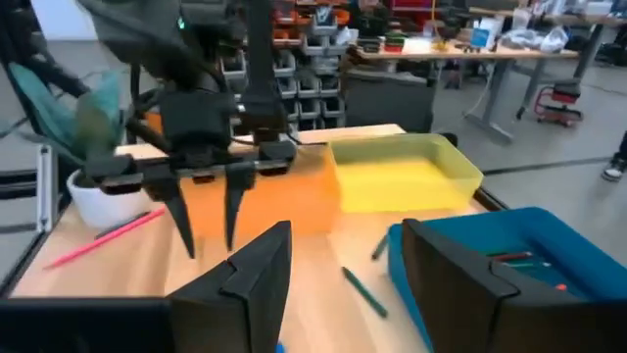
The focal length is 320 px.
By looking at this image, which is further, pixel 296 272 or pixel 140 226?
pixel 140 226

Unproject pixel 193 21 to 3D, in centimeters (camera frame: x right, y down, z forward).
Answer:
(-11.5, -14.8, 29.7)

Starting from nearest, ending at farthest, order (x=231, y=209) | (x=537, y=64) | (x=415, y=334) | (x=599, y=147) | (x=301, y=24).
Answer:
(x=231, y=209)
(x=415, y=334)
(x=301, y=24)
(x=599, y=147)
(x=537, y=64)

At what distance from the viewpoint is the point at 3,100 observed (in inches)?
116.70

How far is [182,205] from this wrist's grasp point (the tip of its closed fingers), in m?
0.212

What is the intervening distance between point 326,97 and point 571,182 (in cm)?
187.7

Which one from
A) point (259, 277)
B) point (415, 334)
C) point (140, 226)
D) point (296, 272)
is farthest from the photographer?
point (140, 226)

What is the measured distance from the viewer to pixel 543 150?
2705mm

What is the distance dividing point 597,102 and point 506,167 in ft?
8.146

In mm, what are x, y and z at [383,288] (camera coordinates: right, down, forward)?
(91, 146, 417)

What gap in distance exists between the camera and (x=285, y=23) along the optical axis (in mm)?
2104

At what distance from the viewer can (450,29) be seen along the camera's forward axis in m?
2.686

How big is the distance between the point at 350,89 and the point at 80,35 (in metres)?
4.639

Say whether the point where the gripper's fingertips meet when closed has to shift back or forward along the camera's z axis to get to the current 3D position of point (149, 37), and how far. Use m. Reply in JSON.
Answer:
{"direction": "forward", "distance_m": 0.131}

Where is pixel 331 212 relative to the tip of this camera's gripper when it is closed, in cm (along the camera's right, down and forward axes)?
(1.6, 3.5, 38.6)

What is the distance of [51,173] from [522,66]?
4.099 meters

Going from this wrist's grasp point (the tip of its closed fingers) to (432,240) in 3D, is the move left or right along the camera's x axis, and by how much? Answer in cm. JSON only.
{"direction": "right", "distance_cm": 2.2}

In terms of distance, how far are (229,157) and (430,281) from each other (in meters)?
0.245

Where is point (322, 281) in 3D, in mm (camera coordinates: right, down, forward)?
(11, 139, 424)

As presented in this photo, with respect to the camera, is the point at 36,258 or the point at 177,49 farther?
the point at 36,258

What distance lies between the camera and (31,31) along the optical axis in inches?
17.91

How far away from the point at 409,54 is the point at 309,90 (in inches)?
29.89

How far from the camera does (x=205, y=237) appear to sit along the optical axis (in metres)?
0.489

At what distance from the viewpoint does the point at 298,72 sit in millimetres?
2244

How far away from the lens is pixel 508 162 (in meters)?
2.522

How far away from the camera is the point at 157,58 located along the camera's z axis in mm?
258

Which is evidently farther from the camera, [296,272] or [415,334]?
[296,272]
